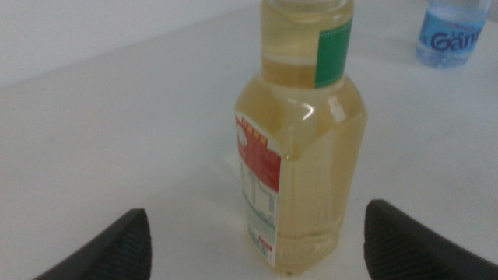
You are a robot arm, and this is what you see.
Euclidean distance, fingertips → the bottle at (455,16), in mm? From the end effector fingertips to the bottle at (455,16) it is 390 millimeters.
